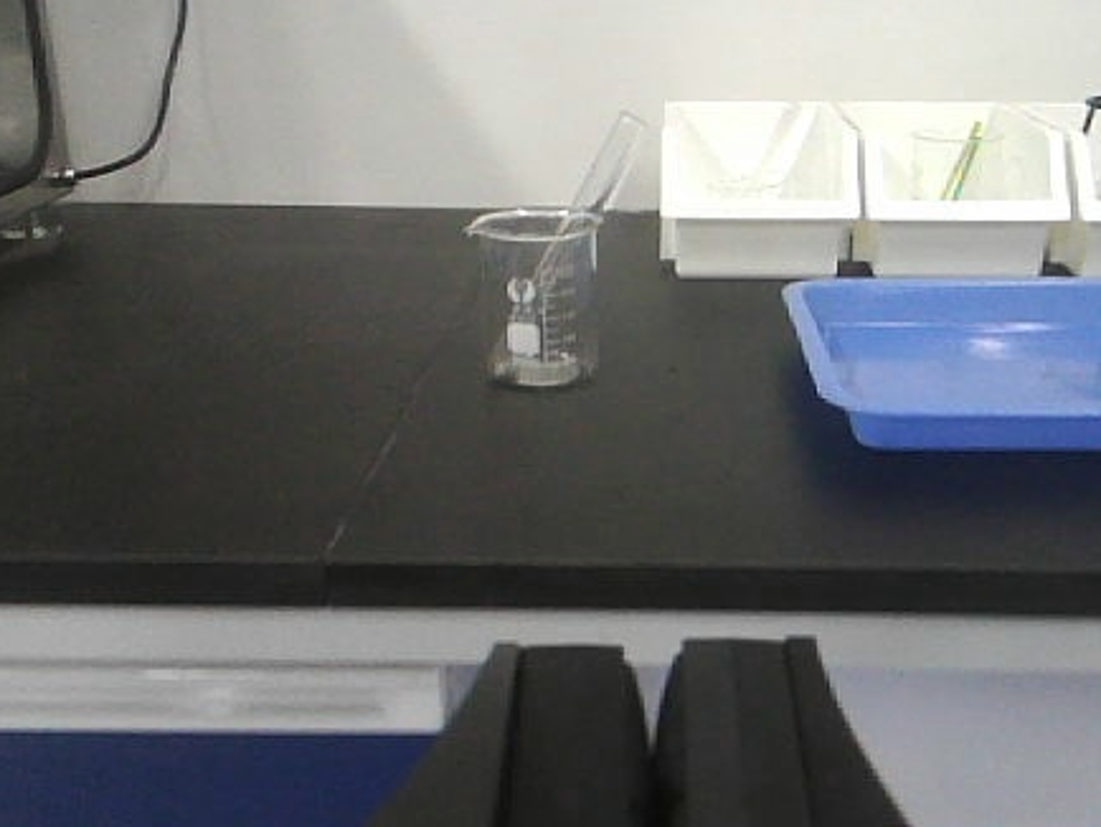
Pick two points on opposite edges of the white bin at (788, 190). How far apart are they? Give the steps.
True size ≈ 15.4 cm
Endpoints: (660, 190), (858, 190)
Apparent size = 858 − 660 = 198 px
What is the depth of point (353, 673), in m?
0.61
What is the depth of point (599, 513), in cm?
61.0
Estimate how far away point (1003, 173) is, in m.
1.03
